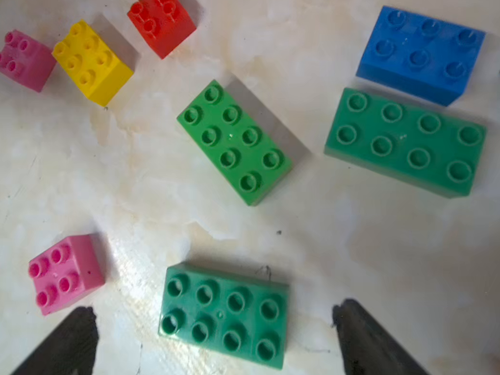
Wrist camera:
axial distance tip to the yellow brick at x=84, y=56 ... 161 mm
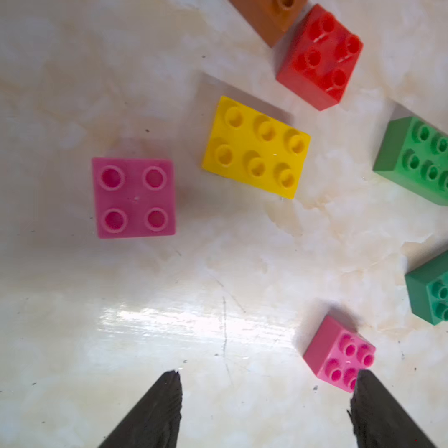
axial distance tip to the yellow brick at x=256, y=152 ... 67 mm
